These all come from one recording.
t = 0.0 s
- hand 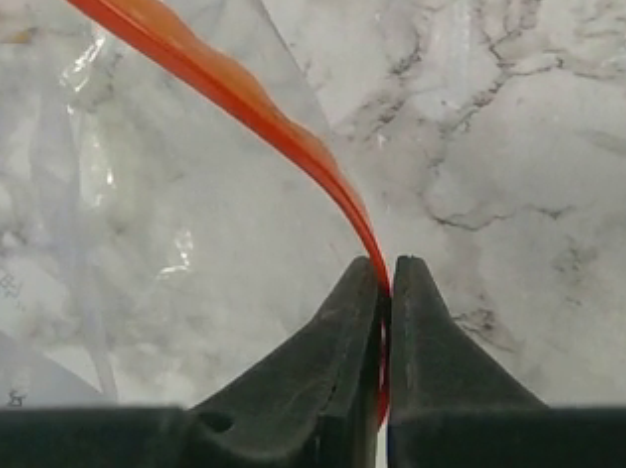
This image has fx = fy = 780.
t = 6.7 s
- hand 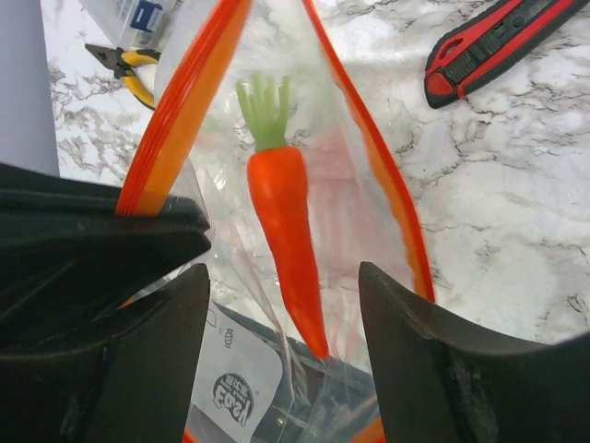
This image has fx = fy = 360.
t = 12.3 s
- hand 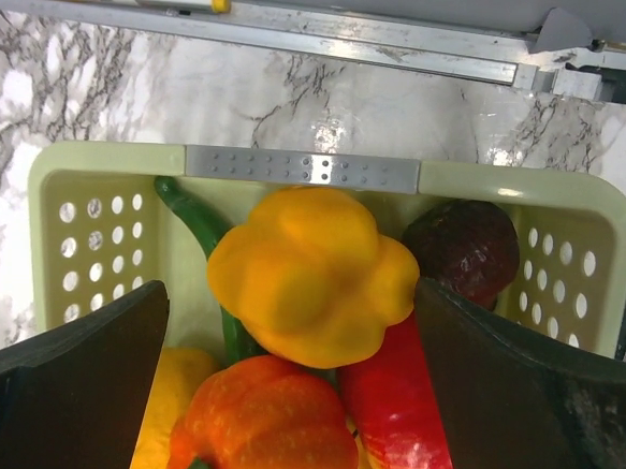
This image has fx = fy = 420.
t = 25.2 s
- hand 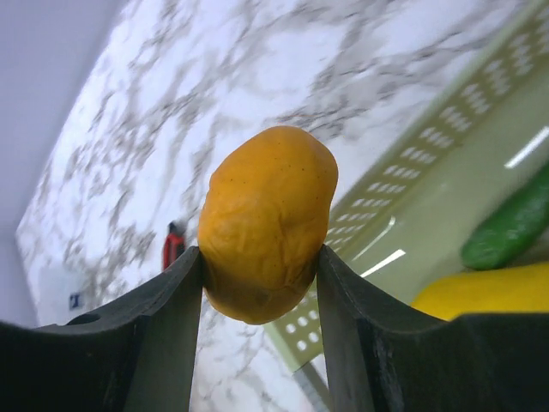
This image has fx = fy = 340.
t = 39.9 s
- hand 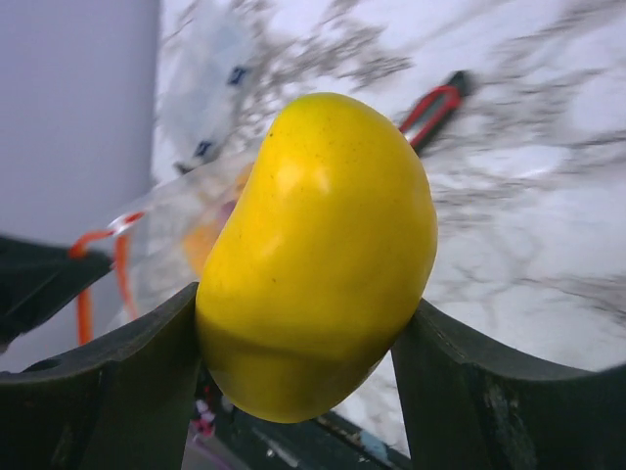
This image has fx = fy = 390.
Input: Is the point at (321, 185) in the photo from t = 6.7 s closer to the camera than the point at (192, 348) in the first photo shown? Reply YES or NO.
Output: YES
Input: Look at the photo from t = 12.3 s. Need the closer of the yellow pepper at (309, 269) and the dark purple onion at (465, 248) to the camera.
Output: yellow pepper
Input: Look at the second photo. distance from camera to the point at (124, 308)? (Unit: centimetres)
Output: 9.7
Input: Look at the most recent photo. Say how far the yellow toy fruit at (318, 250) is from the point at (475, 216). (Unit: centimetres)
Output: 27.2
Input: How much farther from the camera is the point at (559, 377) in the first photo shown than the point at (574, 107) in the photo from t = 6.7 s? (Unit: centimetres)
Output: 4.8
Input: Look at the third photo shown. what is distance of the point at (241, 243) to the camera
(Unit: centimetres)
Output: 15.6
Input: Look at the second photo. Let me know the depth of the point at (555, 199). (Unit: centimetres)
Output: 22.7
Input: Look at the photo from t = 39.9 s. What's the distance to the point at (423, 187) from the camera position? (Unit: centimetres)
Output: 10.0
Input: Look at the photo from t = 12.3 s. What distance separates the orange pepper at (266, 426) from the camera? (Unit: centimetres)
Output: 14.5
